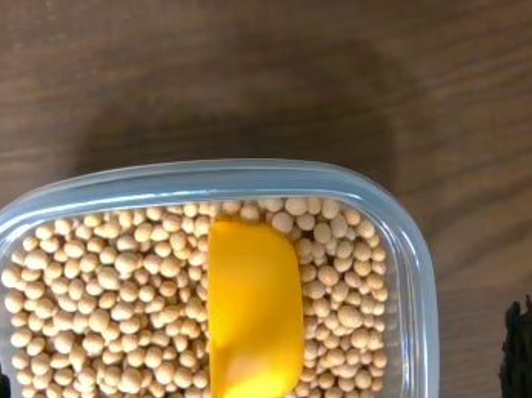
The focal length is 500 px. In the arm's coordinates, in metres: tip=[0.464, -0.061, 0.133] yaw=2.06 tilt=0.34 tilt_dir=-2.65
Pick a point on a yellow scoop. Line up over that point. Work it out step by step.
Yellow scoop: pixel (254, 280)
Spot straight below the gripper: (238, 282)
Error right in the image ≈ 0.005 m
Error up in the image ≈ 0.001 m
Image right, in the arm's axes = (cos(yaw), sin(yaw)) = (cos(2.06), sin(2.06)) = (-0.470, 0.883)
Image up, in the arm's axes = (-sin(yaw), cos(yaw)) = (-0.883, -0.470)
Move = error right × image right + error up × image up = 0.005 × (-0.470, 0.883) + 0.001 × (-0.883, -0.470) = (-0.003, 0.004) m
New position = tip + move = (0.464, -0.061) + (-0.003, 0.004) = (0.461, -0.057) m
Distance to move = √((-0.003)² + 0.004²) = 0.005 m
Lined up before the move (within 0.02 m)? 0.005 < 0.02, so yes
